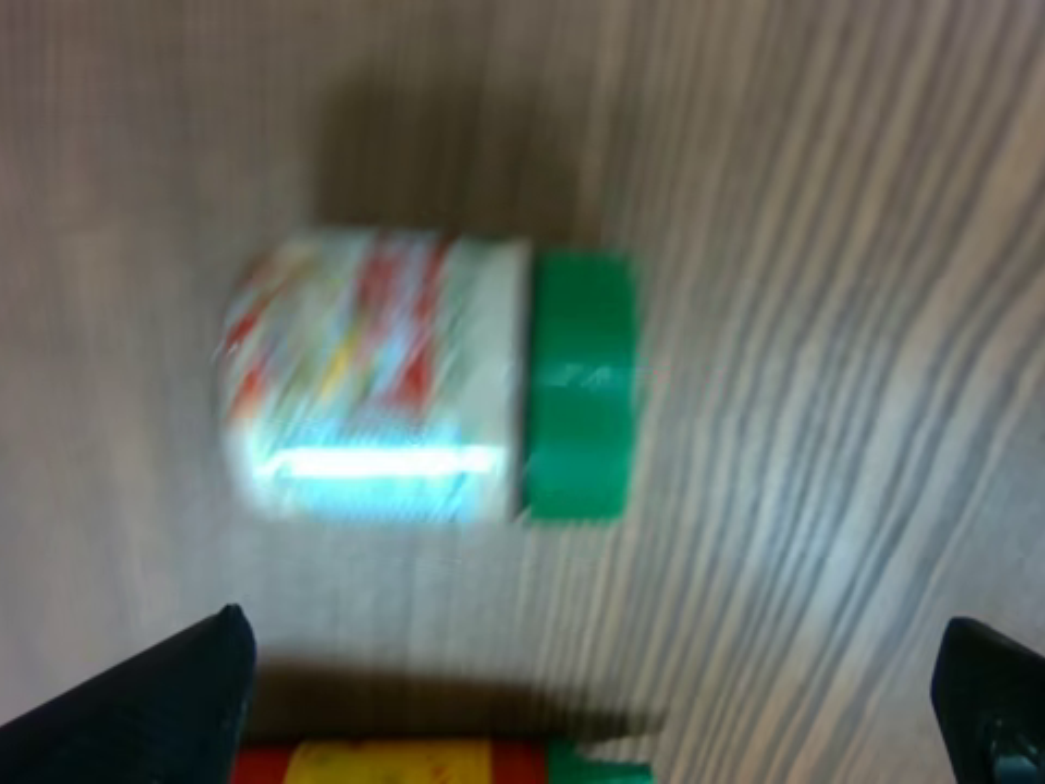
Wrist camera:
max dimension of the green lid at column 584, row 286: 6 cm
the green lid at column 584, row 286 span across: 2 cm
